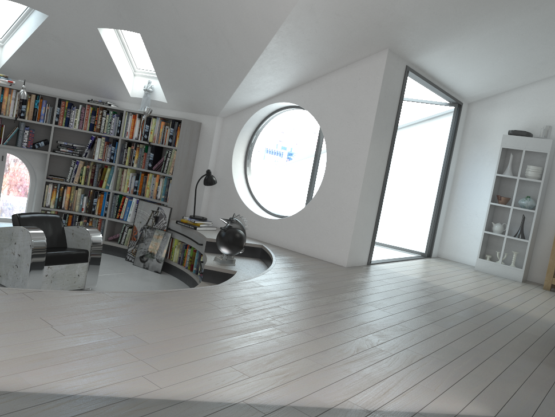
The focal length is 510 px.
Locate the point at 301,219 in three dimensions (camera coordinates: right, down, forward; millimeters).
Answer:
(284, 126, 6090)

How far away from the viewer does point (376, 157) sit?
5.77 m

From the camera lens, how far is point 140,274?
6.46 meters

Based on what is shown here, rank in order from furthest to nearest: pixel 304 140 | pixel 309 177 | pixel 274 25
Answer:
pixel 304 140
pixel 309 177
pixel 274 25

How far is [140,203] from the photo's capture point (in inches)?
274

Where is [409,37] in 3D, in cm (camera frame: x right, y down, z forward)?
(140, -180, 532)

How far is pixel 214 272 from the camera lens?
17.4ft

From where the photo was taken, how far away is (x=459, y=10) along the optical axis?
4887mm

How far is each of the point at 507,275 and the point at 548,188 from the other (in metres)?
1.37

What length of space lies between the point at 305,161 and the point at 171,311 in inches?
921

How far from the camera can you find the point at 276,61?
5.39 meters

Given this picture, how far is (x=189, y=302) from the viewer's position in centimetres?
337

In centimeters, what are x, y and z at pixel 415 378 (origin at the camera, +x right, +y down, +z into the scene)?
(75, 92, 278)

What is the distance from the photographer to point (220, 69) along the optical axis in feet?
19.0

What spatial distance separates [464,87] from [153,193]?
4.61 metres

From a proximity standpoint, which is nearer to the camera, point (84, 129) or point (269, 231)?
point (269, 231)

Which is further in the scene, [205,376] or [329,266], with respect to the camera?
[329,266]

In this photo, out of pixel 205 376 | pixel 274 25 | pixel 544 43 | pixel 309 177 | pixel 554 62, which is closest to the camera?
pixel 205 376

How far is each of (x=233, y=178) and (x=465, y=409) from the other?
4.71 m

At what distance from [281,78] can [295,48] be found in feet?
2.31

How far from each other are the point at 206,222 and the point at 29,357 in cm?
435

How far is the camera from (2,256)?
5002 mm

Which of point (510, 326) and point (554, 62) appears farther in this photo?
point (554, 62)
